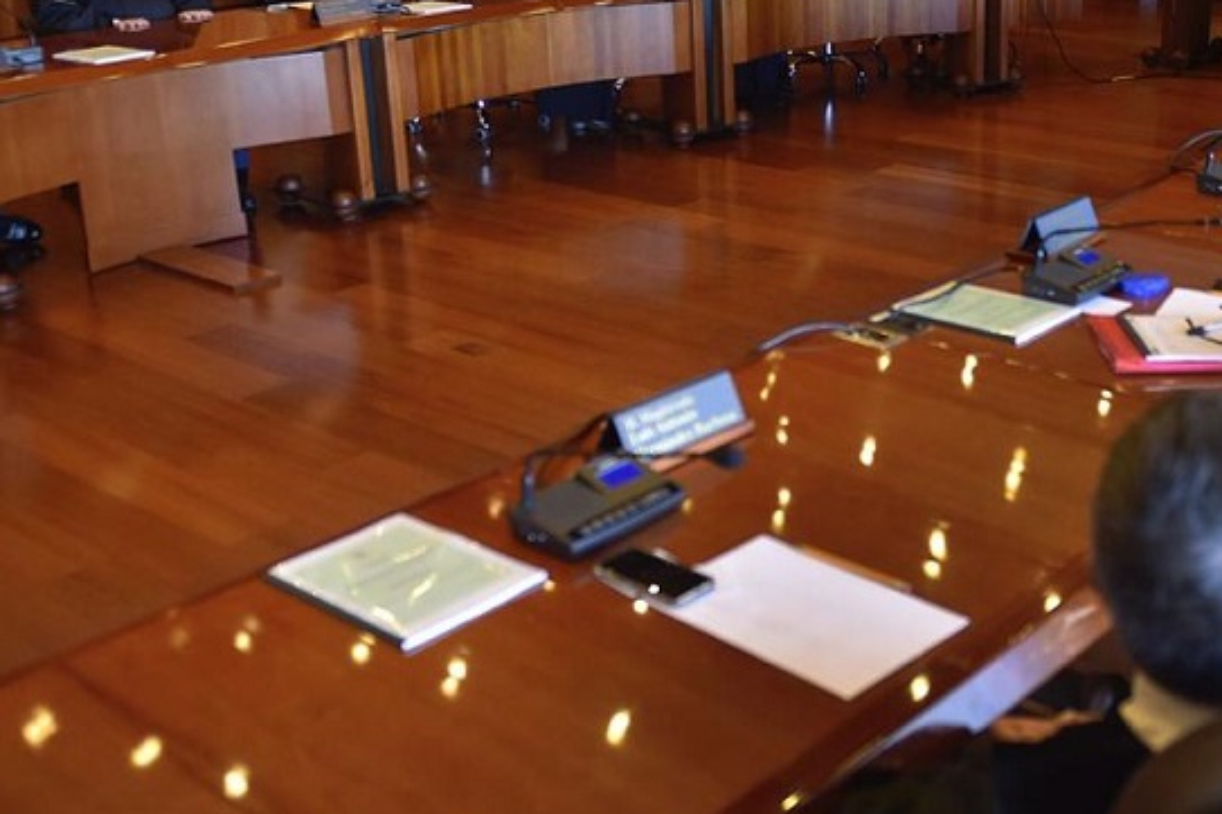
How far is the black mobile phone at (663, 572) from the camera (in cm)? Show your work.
Opposite edges: (605, 556), (698, 597)
True size parallel to the image plane ≈ 10.3 cm
Size in pixels = √((698 − 605)² + (597 − 556)²) = 102 px
Focal length ≈ 1680 px
Distance from the camera = focal length × true size ÷ size in pixels = 1680 × 10.3 ÷ 102 = 169.6 cm
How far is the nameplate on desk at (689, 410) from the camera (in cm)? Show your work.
Opposite edges: (613, 448), (742, 398)
True size parallel to the image plane ≈ 16.8 cm
Size in pixels = √((742 − 613)² + (448 − 398)²) = 138 px
Distance from the camera = focal length × true size ÷ size in pixels = 1680 × 16.8 ÷ 138 = 204.5 cm
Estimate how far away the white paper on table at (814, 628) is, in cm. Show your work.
Opposite edges: (662, 611), (966, 623)
True size parallel to the image plane ≈ 29.7 cm
Size in pixels = √((966 − 662)² + (623 − 611)²) = 304 px
Distance from the camera = focal length × true size ÷ size in pixels = 1680 × 29.7 ÷ 304 = 164.1 cm
